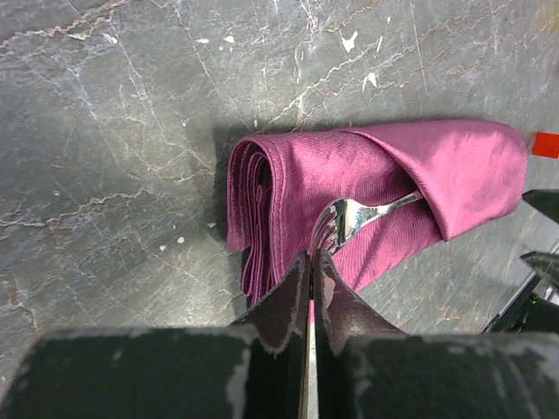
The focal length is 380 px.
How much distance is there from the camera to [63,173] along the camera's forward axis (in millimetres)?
120

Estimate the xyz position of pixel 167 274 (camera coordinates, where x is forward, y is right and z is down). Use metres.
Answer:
(0.152, -0.043, 0.025)

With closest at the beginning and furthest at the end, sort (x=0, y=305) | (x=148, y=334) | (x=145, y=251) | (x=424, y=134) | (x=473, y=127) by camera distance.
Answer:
(x=148, y=334), (x=0, y=305), (x=145, y=251), (x=424, y=134), (x=473, y=127)

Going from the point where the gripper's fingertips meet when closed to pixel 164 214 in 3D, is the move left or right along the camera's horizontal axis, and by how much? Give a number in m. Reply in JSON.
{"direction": "left", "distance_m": 0.055}

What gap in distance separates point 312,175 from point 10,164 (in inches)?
4.21

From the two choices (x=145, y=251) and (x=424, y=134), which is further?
(x=424, y=134)

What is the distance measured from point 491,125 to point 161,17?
235mm

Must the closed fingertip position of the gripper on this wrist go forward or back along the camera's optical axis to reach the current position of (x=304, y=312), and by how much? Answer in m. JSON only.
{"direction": "back", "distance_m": 0.060}

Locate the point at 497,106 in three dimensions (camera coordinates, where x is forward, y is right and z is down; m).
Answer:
(0.295, 0.180, -0.086)

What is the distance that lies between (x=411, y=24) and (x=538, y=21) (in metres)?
0.190

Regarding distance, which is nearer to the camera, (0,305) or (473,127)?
(0,305)

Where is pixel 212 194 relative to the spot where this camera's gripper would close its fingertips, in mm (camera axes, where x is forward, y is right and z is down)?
(5, -39, -25)

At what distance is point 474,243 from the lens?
13.48 inches

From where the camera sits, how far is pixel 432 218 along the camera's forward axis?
0.815 ft

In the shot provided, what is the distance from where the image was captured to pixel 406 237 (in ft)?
0.780

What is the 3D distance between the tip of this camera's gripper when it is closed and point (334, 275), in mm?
37

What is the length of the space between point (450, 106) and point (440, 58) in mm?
36

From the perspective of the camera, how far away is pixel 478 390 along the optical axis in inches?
1.14

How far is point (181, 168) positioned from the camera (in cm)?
14.3

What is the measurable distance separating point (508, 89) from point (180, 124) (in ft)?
0.946

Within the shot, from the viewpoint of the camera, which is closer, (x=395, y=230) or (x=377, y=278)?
(x=395, y=230)

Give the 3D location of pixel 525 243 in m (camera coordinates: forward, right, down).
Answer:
(0.454, 0.316, 0.044)

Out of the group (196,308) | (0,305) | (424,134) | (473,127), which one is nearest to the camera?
(0,305)

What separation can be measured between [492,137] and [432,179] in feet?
0.259

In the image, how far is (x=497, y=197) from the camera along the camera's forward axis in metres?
0.280

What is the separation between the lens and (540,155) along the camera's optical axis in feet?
1.244

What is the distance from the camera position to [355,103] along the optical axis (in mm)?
190
